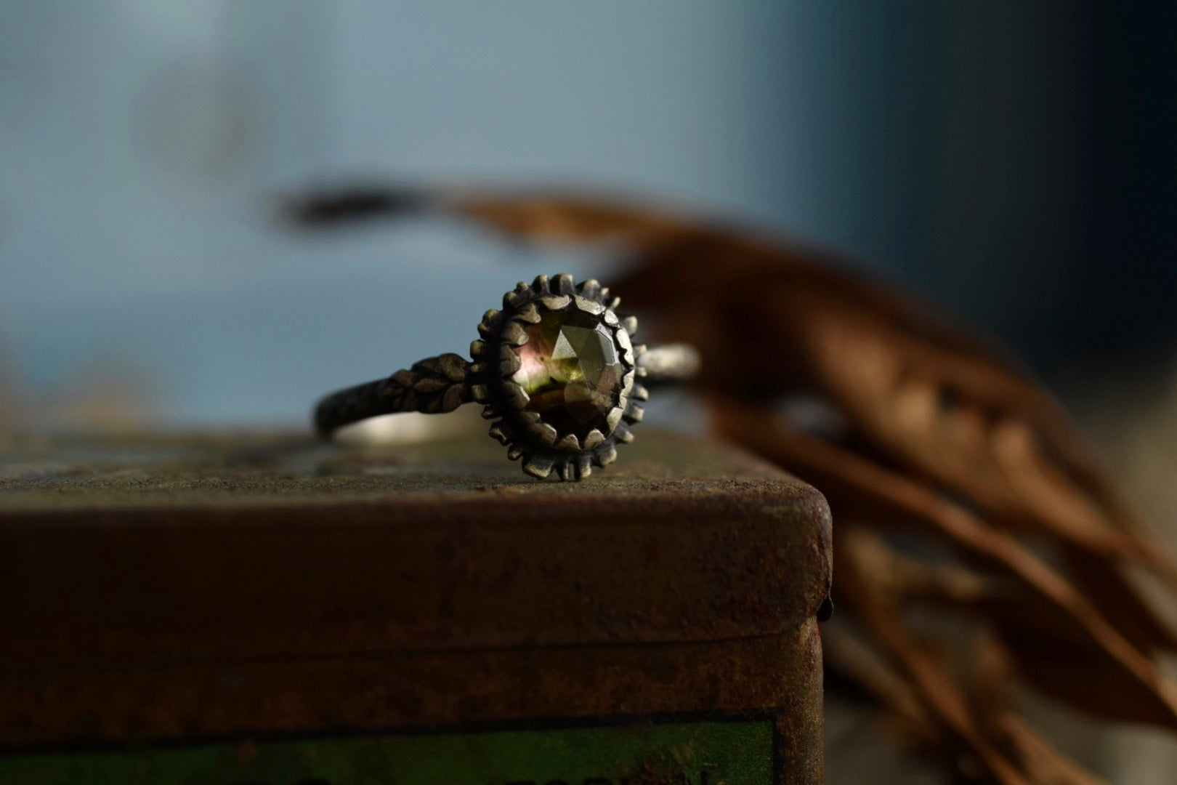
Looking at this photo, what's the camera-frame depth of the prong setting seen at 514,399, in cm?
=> 6.9 centimeters.
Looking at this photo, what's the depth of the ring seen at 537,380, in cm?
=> 7.0 centimeters.
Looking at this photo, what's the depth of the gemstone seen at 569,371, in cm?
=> 7.0 centimeters.
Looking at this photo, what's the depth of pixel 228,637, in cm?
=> 6.2 centimeters.
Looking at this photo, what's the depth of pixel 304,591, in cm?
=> 6.3 centimeters.
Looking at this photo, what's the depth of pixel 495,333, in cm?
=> 7.0 centimeters.
